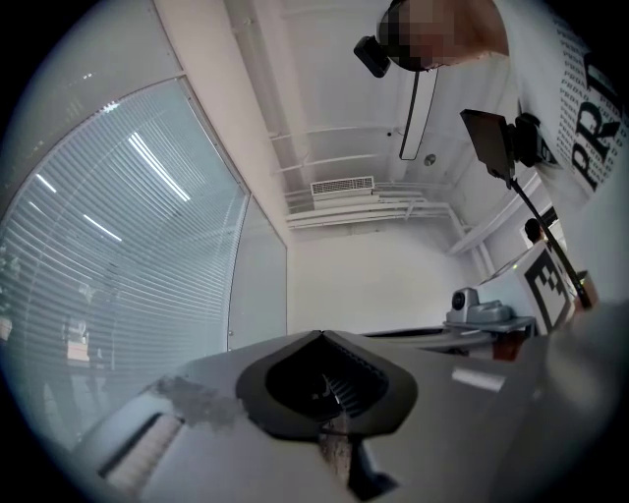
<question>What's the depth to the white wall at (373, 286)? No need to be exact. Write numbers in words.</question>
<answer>Seven feet.</answer>
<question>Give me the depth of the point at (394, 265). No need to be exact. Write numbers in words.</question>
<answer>Eight feet.</answer>
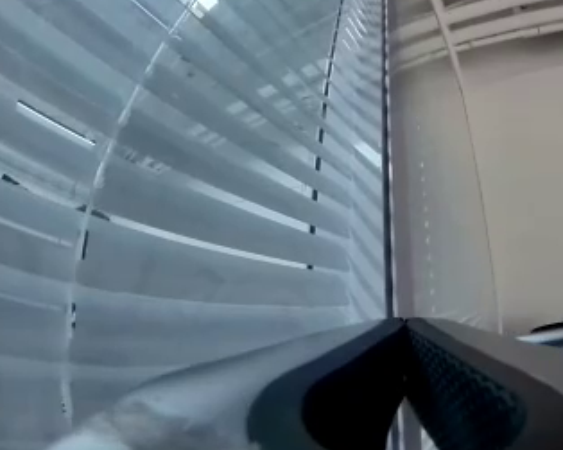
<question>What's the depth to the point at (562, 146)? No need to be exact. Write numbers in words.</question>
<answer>Three feet.</answer>
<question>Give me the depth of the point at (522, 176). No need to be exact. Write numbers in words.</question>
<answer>Four feet.</answer>
